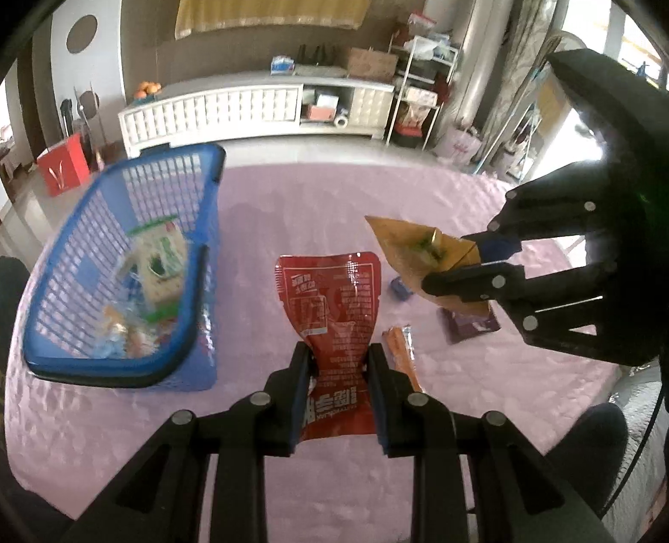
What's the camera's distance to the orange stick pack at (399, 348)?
Maybe 9.5 inches.

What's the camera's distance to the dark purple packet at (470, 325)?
Maybe 11.3 inches.

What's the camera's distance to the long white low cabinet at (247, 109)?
Maybe 47.6 inches.

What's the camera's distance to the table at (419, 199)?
Maybe 17.4 inches.

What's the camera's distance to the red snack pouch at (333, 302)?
Maybe 4.6 inches.

